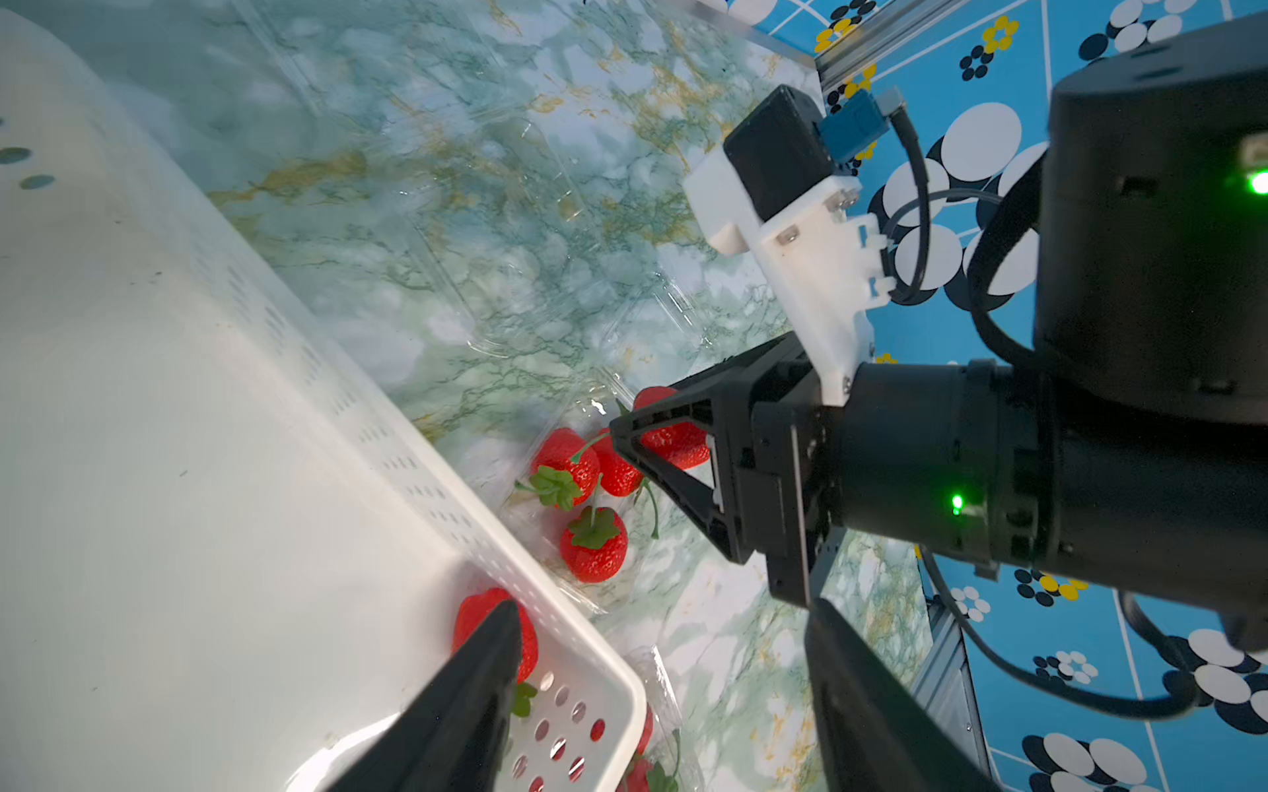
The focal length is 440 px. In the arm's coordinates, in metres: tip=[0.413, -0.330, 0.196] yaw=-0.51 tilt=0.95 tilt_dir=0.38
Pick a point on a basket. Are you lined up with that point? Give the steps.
Basket: at (248, 542)
Where the gripper would land if lowered straight down: (427, 538)
Offset right in the image ≈ -0.068 m
Offset up in the image ≈ 0.004 m
Image right, in the arm's axes = (cos(yaw), sin(yaw)) = (cos(-0.51), sin(-0.51)) = (0.873, -0.488)
Image up, in the arm's axes = (-sin(yaw), cos(yaw)) = (0.488, 0.873)
Move = offset right · image right + offset up · image up = -0.068 · (0.873, -0.488) + 0.004 · (0.488, 0.873) = (-0.057, 0.037) m
Target = tip + move = (0.413, -0.330) + (-0.057, 0.037) = (0.356, -0.293) m
Distance to move = √((-0.057)² + 0.037²) = 0.068 m
Lined up (within 0.02 m)? 0.068 ≥ 0.02, so no
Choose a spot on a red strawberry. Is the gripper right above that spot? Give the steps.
Red strawberry: at (596, 540)
Where the gripper would land if lowered straight down: (427, 538)
Offset right in the image ≈ 0.087 m
Offset up in the image ≈ -0.006 m
Image right, in the arm's axes = (cos(yaw), sin(yaw)) = (cos(-0.51), sin(-0.51)) = (0.873, -0.488)
Image up, in the arm's axes = (-sin(yaw), cos(yaw)) = (0.488, 0.873)
Move = offset right · image right + offset up · image up = 0.087 · (0.873, -0.488) + (-0.006) · (0.488, 0.873) = (0.073, -0.048) m
Target = tip + move = (0.413, -0.330) + (0.073, -0.048) = (0.486, -0.378) m
Distance to move = √(0.073² + (-0.048)²) = 0.087 m
Lined up (within 0.02 m)? 0.087 ≥ 0.02, so no
